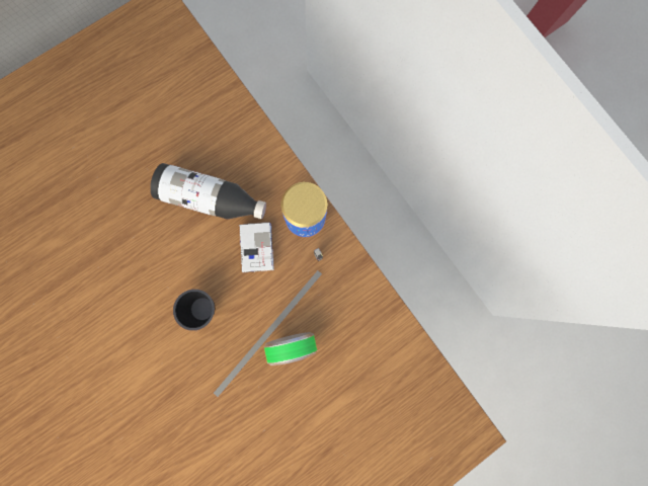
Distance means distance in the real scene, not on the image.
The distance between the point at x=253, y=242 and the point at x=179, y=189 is 15.3 centimeters.
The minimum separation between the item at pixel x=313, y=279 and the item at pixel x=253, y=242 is 6.1 centimeters.
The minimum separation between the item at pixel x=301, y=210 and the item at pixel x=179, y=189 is 3.4 centimeters.
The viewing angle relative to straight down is 8 degrees.
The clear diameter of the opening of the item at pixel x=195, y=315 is 6.0 centimeters.
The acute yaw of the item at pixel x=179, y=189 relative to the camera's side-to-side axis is 16 degrees.
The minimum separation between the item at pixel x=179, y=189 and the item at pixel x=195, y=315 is 13.0 centimeters.
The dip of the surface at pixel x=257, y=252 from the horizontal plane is 0 degrees.
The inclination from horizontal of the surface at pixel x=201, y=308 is 0 degrees.
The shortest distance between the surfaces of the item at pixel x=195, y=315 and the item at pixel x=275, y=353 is 9.7 centimeters.
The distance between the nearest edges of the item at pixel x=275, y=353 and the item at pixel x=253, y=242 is 12.0 centimeters.
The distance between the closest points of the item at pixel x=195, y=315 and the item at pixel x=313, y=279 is 8.6 centimeters.
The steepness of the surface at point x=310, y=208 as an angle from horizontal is 0 degrees.
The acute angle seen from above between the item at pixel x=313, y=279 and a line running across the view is 50 degrees.
